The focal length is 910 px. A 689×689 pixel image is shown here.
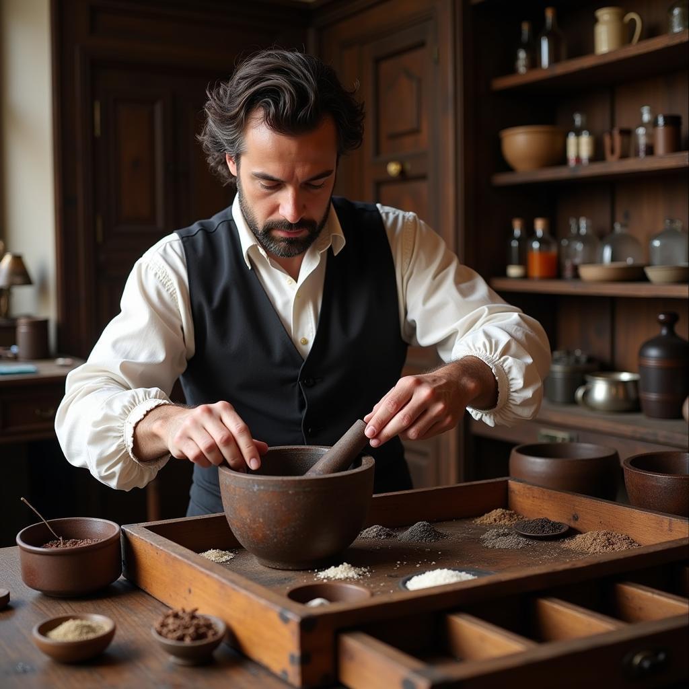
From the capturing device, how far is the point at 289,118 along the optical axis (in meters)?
1.75

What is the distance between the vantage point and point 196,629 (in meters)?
1.06

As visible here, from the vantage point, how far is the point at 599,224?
354cm

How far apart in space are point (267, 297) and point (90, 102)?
2266mm

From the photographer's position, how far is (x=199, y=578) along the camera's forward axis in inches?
46.0

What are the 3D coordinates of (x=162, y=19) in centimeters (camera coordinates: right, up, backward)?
(-79, 141, -396)

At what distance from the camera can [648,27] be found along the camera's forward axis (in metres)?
3.25

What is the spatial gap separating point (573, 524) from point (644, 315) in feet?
6.65

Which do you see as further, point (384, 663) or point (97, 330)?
point (97, 330)

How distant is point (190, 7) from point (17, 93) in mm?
844

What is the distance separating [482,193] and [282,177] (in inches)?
76.3

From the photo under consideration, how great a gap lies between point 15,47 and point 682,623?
3.81 metres

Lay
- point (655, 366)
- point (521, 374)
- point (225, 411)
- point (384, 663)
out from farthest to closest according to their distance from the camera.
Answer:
1. point (655, 366)
2. point (521, 374)
3. point (225, 411)
4. point (384, 663)

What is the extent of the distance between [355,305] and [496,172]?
1.77m

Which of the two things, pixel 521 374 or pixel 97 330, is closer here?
pixel 521 374

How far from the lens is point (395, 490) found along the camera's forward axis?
6.85ft

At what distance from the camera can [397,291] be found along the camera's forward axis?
211cm

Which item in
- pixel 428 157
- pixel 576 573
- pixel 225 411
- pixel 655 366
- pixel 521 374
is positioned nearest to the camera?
pixel 576 573

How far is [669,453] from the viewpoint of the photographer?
1670mm

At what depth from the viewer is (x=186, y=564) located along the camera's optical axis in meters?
1.20

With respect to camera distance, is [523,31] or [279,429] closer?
[279,429]

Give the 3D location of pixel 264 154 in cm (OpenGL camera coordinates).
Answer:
(-15, 37, -178)

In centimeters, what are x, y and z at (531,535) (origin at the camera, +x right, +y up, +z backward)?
(30, -31, -147)
